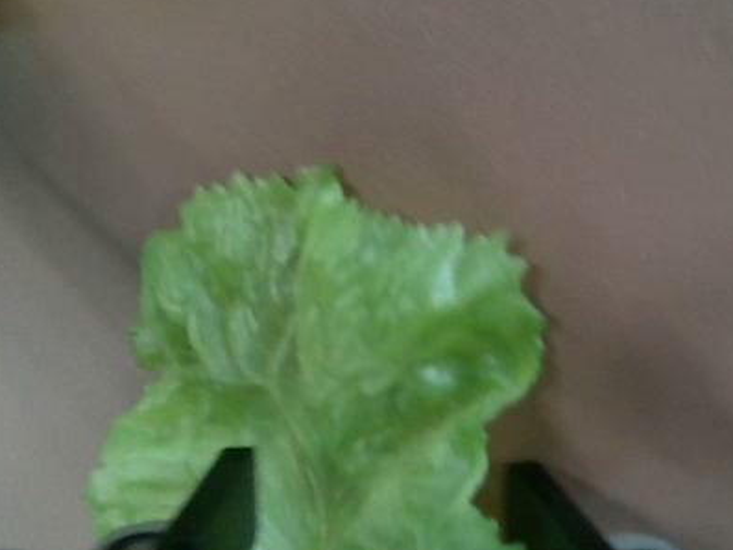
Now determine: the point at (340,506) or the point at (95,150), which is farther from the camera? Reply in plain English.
I think the point at (95,150).

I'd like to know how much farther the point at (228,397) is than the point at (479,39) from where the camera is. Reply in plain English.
The point at (228,397) is 4.6 centimeters farther back.

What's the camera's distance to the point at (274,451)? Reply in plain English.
The point at (274,451) sits about 16.6 centimeters away.

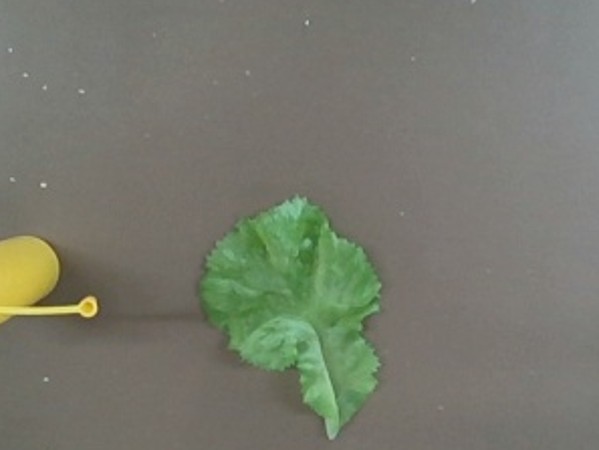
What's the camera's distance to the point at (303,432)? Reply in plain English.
The point at (303,432) sits about 56.9 centimeters away.

